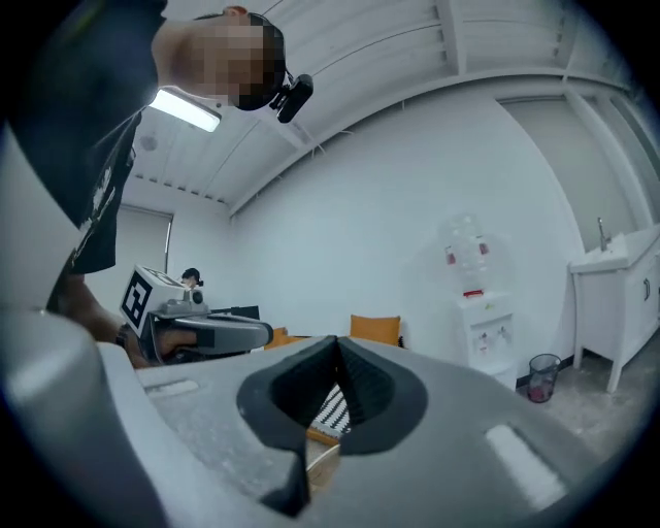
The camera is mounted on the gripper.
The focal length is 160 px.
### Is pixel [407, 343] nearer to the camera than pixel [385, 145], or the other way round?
pixel [407, 343]

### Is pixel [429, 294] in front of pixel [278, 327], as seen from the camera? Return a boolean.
true

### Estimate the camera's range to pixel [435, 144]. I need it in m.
1.37 m

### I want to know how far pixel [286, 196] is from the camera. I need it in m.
2.48 m

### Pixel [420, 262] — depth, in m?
1.29 m

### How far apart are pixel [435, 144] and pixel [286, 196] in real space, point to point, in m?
2.30 m

